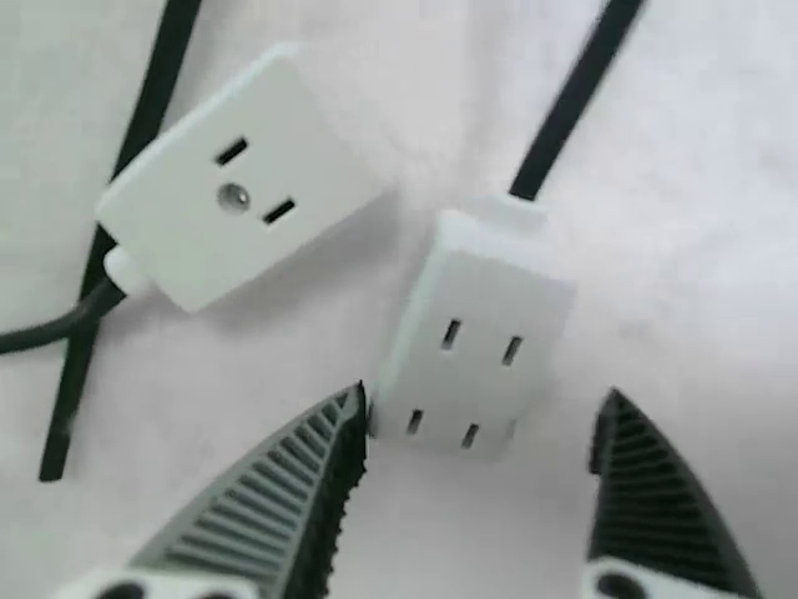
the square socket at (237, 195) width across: 2.7 cm.
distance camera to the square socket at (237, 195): 9.6 cm.
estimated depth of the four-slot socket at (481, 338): 10.6 cm.
